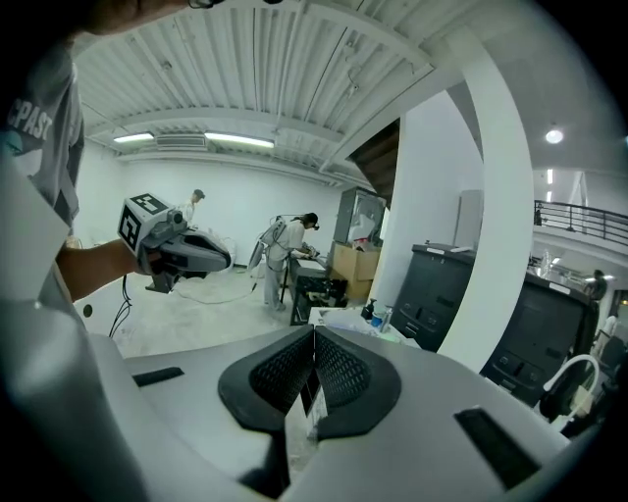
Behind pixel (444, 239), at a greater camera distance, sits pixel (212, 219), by one hundred fifty-eight centimetres.
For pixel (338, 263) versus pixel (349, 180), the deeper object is pixel (349, 180).
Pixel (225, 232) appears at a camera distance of three hundred sixteen centimetres.
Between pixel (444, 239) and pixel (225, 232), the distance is four hundred four centimetres.
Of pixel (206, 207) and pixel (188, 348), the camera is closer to pixel (188, 348).
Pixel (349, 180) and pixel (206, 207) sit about three hundred forty-two centimetres from each other.
